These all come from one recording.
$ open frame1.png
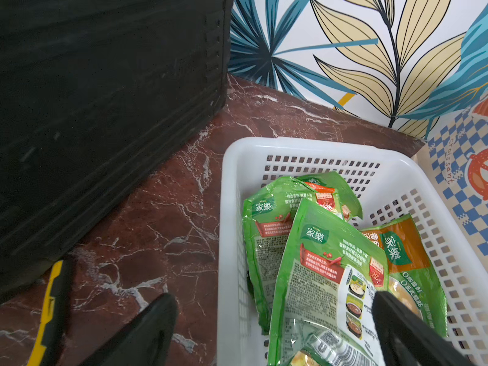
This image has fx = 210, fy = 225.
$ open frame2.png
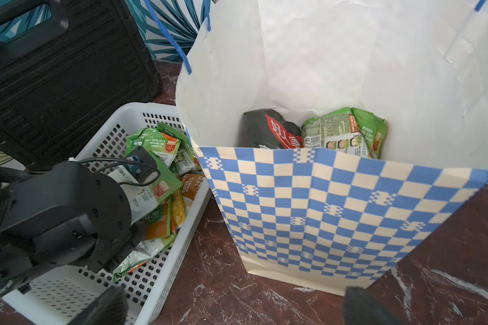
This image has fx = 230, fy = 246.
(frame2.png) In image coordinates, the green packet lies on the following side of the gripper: left.
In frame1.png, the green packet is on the right.
